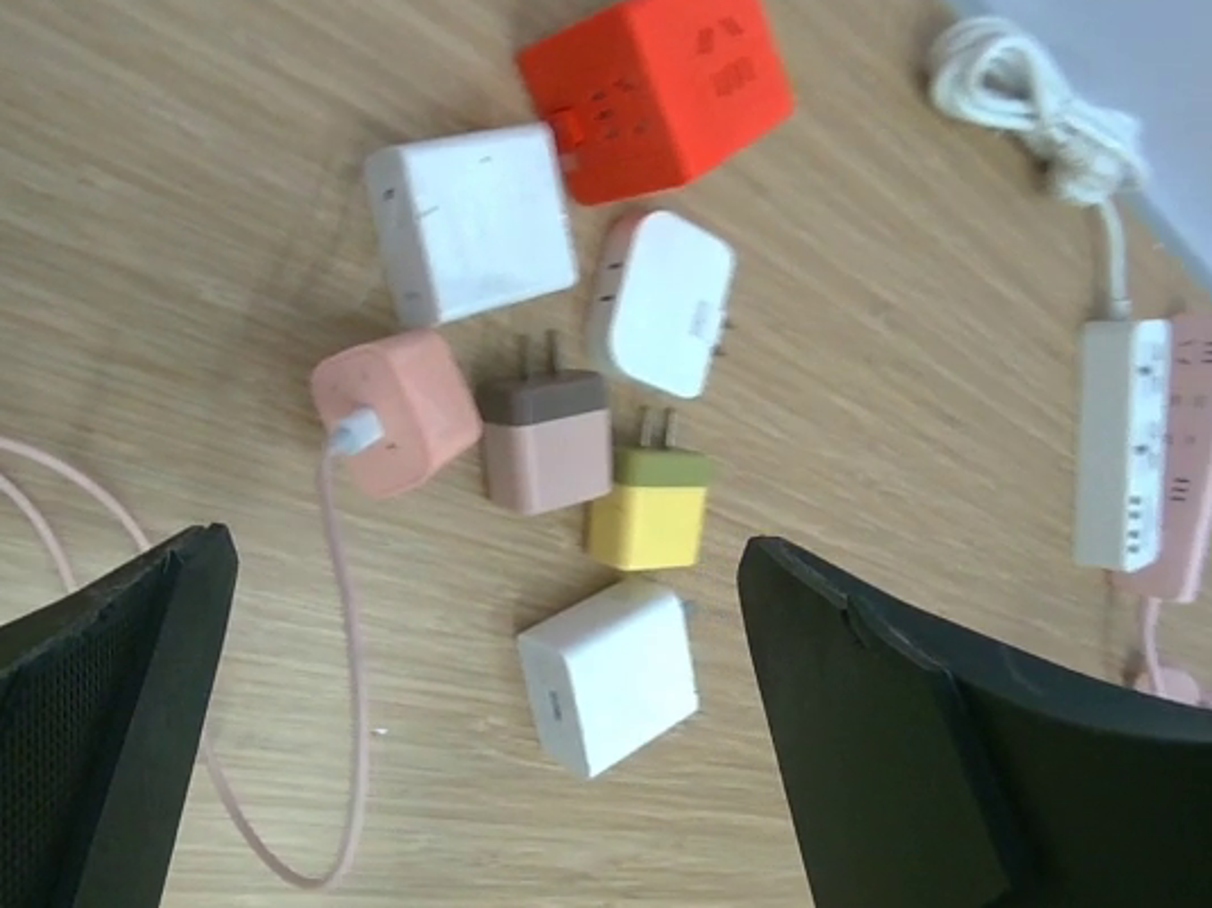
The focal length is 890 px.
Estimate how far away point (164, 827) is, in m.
0.12
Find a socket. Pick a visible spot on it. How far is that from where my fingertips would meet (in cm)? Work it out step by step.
Where the fingertips would meet: at (485, 551), depth ≈ 14.9 cm
Socket: at (1124, 352), depth ≈ 53.4 cm
Ahead = object depth − fingertip depth = 53.4 − 14.9 = 38.5 cm
Right of the fingertips ≈ 38.0 cm
Down from the fingertips ≈ -7.3 cm
Total distance = √(ahead² + right² + down²) = √(38.5² + 38.0² + (-7.3)²) = 54.6 cm
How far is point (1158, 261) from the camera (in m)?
0.61
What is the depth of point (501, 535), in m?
0.32
